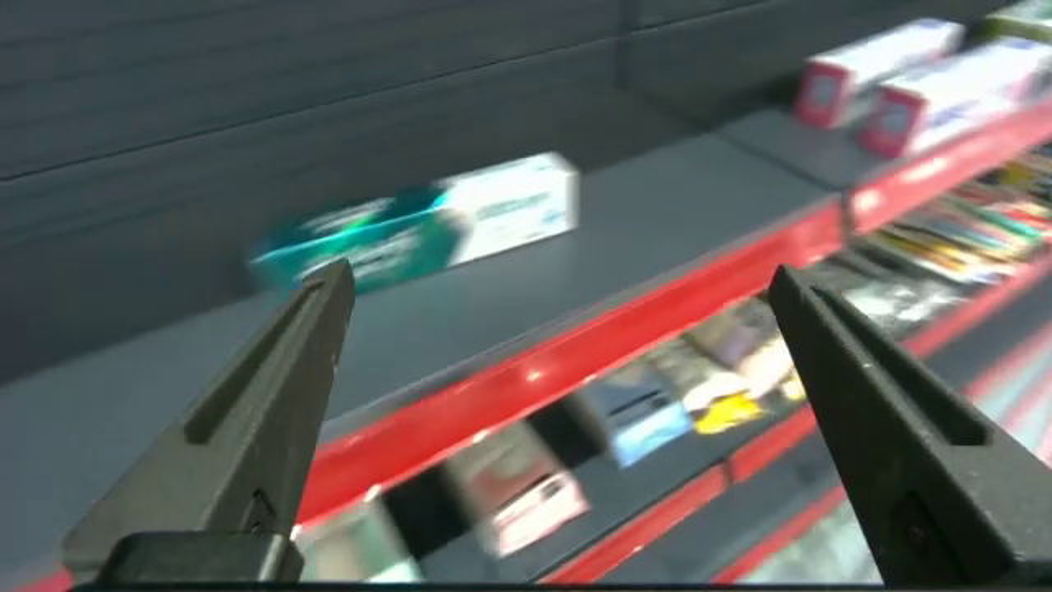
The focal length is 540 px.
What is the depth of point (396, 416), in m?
0.318
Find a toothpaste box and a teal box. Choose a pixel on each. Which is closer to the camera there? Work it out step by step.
Toothpaste box: pixel (937, 101), depth ≈ 45.2 cm
Teal box: pixel (495, 208), depth ≈ 38.6 cm
Depths: 38.6 < 45.2
Closer: teal box
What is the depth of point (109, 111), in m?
0.442
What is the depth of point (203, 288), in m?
0.415
